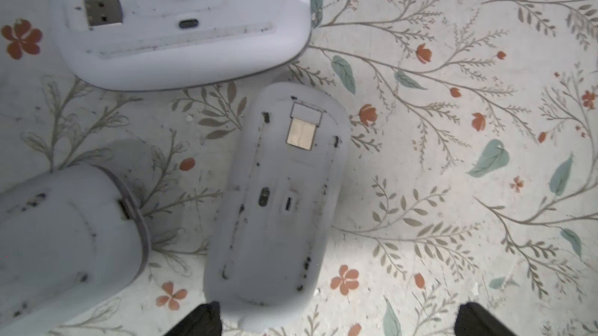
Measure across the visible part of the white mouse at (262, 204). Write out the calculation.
Physical size: about 5.1 cm
Opposite edges: (224, 195), (331, 222)
Apparent size = sqrt((331 - 224)^2 + (222 - 195)^2) = 110 px
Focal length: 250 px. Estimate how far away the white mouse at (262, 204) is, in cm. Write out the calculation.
Distance from the camera = focal length * physical size / apparent size = 250 * 5.1 / 110 = 11.6 cm
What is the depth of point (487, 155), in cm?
16.8
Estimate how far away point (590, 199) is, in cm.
18.5
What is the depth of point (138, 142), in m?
0.128
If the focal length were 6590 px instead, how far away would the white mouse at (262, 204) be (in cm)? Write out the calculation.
Distance from the camera = focal length * physical size / apparent size = 6590 * 5.1 / 110 = 305.5 cm
